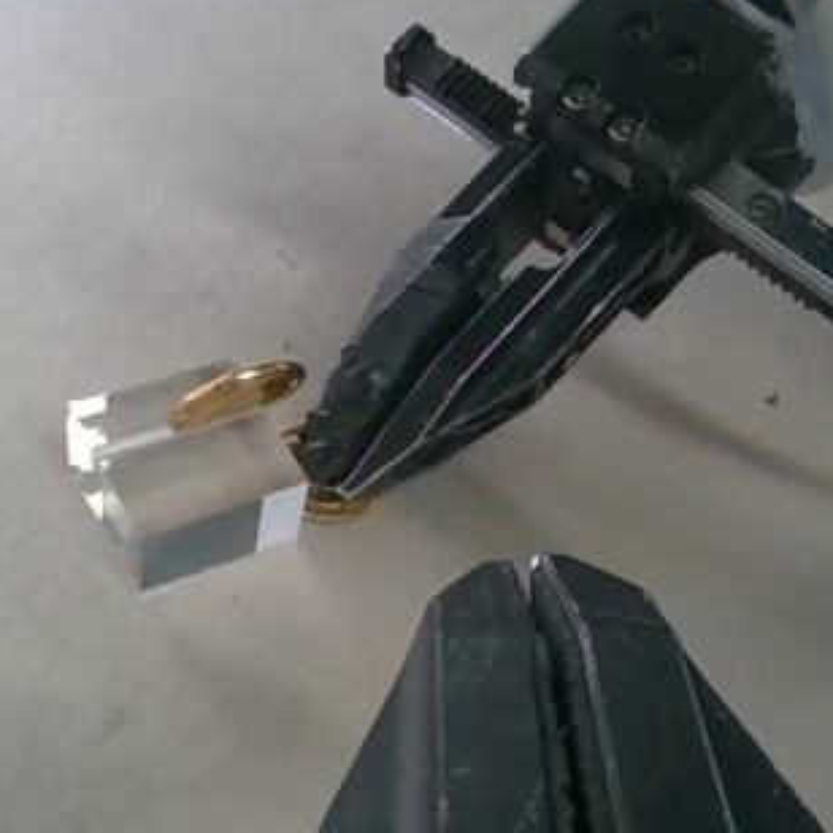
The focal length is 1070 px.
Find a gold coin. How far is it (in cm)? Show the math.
Location: (244, 393)
Edge pixels: (172, 414), (304, 373)
Apparent span = √((304 - 172)² + (414 - 373)²) = 138 px
True span ≈ 2.4 cm
Depth = focal length × true span / apparent span = 1070 × 2.4 / 138 = 18.6 cm
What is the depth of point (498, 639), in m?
0.08
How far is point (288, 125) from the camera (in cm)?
24.9
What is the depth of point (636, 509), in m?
0.21
